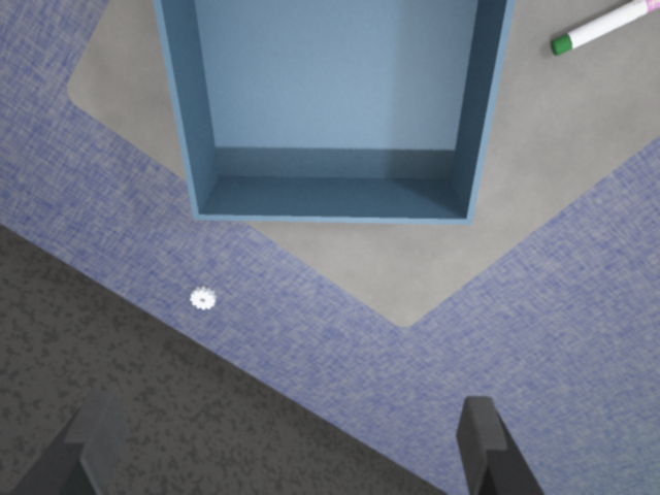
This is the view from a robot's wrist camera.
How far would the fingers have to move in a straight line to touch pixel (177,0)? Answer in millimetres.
298mm
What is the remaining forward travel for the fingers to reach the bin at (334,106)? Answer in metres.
0.312m
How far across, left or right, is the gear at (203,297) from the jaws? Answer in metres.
left by 0.129m
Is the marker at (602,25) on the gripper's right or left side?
right
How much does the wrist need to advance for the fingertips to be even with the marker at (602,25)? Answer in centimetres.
29.9cm
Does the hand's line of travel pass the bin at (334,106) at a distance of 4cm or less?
yes
